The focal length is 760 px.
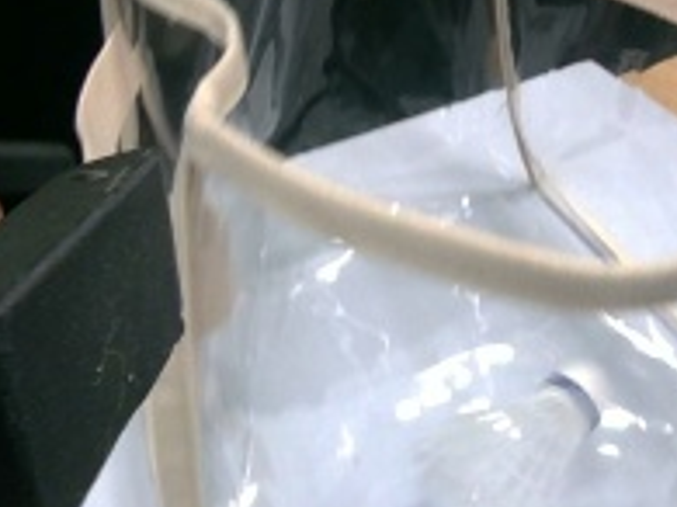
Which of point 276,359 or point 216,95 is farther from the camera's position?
point 276,359

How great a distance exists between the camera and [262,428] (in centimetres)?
35.4

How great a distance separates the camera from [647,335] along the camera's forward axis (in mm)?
349

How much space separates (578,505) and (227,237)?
0.194 m

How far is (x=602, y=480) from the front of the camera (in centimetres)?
30.1

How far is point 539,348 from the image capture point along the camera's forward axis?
0.356 m

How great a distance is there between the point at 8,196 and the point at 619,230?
32.0 centimetres

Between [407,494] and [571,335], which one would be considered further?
[571,335]

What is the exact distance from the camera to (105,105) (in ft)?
0.871

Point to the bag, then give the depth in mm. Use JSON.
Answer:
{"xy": [484, 255], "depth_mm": 116}

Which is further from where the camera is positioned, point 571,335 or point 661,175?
point 661,175

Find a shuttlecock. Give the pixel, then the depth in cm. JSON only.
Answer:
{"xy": [519, 453], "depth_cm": 31.8}

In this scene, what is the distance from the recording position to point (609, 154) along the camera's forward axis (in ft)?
1.504

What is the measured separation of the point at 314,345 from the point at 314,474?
0.236ft

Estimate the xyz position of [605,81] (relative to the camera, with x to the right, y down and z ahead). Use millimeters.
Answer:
(195, -125, 523)

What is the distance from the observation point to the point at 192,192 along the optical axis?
169 millimetres

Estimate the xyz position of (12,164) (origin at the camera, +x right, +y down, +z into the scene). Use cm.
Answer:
(-15.5, -4.3, 38.2)

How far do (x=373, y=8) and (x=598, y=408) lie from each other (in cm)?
22.0

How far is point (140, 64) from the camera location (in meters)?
0.278
